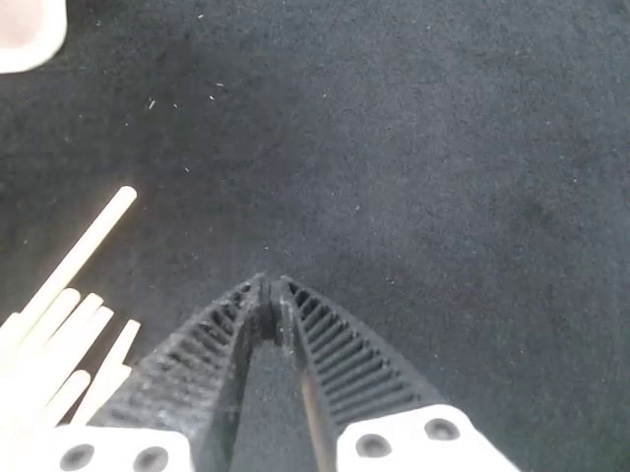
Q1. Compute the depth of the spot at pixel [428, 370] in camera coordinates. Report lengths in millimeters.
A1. Approximately 149 mm.

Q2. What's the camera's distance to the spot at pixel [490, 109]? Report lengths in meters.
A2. Approximately 0.167 m.

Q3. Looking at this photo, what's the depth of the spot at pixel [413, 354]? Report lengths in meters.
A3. Approximately 0.150 m.

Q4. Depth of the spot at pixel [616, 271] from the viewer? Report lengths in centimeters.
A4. Approximately 15.7 cm.

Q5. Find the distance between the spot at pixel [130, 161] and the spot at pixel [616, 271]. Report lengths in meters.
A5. Approximately 0.176 m.

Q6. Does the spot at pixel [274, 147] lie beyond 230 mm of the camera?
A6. No.

